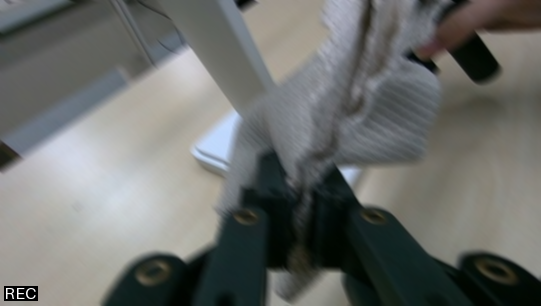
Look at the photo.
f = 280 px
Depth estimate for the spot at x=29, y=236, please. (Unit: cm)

29

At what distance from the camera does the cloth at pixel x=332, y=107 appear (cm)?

9

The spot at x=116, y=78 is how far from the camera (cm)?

229

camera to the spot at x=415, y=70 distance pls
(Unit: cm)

9

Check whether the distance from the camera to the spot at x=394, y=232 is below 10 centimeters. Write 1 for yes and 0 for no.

1

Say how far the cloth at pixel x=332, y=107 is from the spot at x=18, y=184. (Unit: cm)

46

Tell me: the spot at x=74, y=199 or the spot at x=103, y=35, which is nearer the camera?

spot at x=74, y=199

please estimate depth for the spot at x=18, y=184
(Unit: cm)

37

